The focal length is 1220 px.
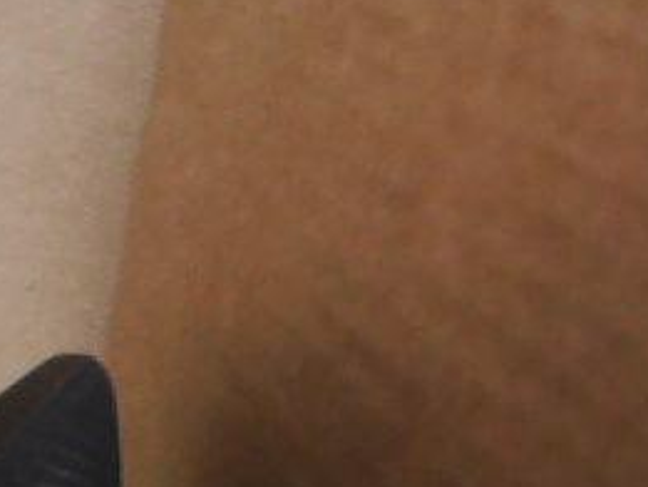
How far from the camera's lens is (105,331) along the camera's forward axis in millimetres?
188

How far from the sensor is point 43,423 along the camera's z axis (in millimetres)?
107

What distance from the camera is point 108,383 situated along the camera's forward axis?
0.12 metres

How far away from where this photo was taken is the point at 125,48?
7.02 inches
